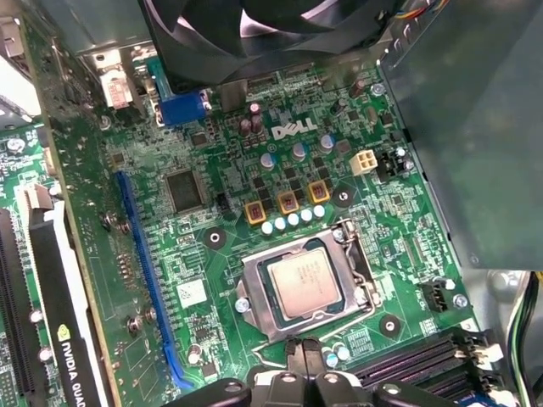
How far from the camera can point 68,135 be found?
120 millimetres

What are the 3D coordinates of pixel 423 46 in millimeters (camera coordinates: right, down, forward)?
(80, -85, 175)

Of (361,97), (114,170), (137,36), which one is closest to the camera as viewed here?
(137,36)

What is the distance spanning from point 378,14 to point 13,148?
0.19m

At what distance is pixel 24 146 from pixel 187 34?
0.12 metres

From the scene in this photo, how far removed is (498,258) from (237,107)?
160mm

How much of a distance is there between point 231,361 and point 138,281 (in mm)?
64

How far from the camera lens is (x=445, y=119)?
177 millimetres

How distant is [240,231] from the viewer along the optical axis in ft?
0.60

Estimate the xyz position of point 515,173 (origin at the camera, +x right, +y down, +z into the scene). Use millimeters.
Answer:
(107, -15, 146)

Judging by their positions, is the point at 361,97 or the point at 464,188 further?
the point at 361,97

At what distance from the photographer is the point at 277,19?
134 millimetres

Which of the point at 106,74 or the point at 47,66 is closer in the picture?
the point at 47,66

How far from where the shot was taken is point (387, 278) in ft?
0.61

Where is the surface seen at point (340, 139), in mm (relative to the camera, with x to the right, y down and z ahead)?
(40, -40, 197)

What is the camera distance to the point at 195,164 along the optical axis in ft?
0.61

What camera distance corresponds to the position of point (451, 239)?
20.1 centimetres

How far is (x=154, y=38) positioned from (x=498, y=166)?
0.15 m

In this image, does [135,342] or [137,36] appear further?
[137,36]

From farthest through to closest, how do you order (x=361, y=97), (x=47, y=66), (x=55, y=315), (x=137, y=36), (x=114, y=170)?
(x=361, y=97), (x=114, y=170), (x=137, y=36), (x=47, y=66), (x=55, y=315)

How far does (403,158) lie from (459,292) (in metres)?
0.08

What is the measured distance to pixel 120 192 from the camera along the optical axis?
0.17m

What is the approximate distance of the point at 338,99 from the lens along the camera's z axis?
0.20m
